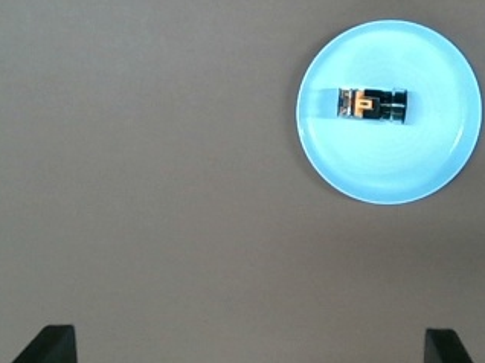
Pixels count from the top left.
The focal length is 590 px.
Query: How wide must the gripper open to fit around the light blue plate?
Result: about 18.5 centimetres
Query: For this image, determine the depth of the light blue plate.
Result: about 61.2 centimetres
